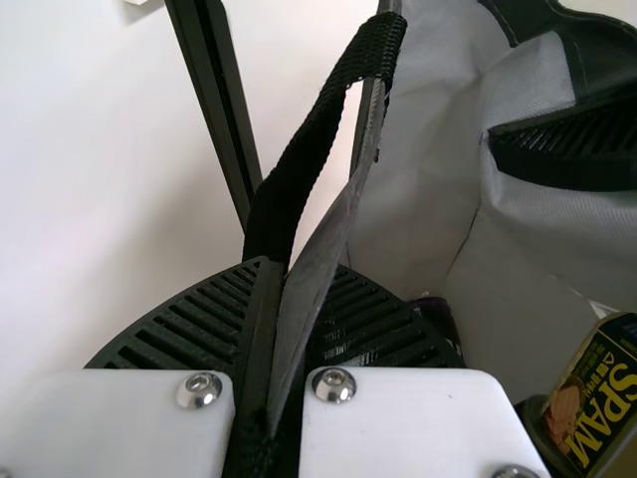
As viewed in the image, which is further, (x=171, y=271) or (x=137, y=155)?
(x=171, y=271)

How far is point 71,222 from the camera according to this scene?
0.686ft

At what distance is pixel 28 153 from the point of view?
6.95 inches

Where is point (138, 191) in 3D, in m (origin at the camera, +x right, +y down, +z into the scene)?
(-0.112, -0.025, 0.240)

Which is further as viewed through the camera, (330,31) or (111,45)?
(330,31)

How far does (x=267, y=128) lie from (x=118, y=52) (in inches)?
5.70

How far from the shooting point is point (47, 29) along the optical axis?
6.44 inches

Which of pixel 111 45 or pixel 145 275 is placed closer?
pixel 111 45

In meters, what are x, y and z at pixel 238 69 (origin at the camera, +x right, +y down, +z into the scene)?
(-0.056, -0.114, 0.269)

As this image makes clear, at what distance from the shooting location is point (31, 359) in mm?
222

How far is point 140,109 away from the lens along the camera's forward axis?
218mm

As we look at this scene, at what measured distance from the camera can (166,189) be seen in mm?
260

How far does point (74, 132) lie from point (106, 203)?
1.82 inches

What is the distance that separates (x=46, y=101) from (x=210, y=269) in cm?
19.3

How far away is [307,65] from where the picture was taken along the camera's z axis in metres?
0.337

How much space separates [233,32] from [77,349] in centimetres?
22.8

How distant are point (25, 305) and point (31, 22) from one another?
139 mm

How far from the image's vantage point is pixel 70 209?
0.673 feet

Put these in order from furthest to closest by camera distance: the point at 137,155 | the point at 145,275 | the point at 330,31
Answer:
1. the point at 330,31
2. the point at 145,275
3. the point at 137,155

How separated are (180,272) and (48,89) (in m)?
0.166

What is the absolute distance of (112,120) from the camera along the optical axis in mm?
206

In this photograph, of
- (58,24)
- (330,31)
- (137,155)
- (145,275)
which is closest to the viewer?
(58,24)

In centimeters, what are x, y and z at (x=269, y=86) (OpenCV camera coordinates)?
(-3.9, -11.5, 30.5)
